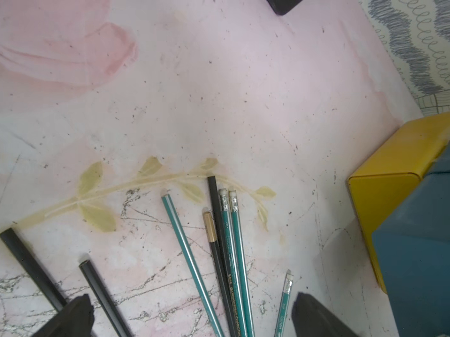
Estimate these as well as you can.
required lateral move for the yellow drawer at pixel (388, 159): right
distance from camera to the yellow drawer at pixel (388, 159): 28 cm
